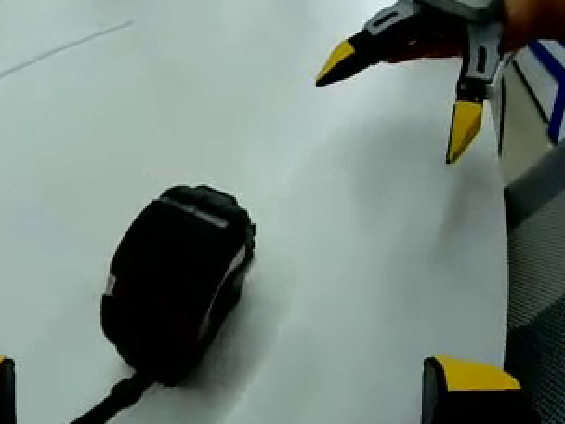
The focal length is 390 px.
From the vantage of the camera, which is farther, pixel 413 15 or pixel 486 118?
pixel 486 118

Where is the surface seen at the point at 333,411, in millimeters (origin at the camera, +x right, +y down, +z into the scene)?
(30, 107, 191)

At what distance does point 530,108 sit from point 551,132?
1.469 feet

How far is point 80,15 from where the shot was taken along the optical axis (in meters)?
0.564

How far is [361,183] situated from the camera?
34.4 centimetres

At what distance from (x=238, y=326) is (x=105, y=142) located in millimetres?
206

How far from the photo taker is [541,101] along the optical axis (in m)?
2.727

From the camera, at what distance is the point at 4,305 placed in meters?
0.186

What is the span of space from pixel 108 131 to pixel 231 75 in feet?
0.606

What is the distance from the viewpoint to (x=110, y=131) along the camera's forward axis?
0.330m

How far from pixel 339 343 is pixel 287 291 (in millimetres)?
47

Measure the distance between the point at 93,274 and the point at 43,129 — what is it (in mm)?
182

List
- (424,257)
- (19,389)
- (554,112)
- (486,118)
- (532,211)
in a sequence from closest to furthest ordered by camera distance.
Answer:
1. (19,389)
2. (424,257)
3. (532,211)
4. (486,118)
5. (554,112)

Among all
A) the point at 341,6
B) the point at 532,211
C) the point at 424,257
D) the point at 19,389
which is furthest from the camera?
the point at 341,6

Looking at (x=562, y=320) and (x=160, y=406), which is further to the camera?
(x=562, y=320)

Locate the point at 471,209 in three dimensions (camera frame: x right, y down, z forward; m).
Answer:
(0.182, 0.000, 0.349)

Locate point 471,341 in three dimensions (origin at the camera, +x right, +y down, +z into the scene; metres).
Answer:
(0.131, 0.089, 0.239)

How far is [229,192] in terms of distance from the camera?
0.301 meters

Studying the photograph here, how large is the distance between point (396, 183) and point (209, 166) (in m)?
0.171

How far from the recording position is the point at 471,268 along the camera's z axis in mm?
290

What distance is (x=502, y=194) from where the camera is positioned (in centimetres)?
38.3

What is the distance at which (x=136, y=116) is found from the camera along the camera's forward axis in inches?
13.98

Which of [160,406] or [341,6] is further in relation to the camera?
[341,6]
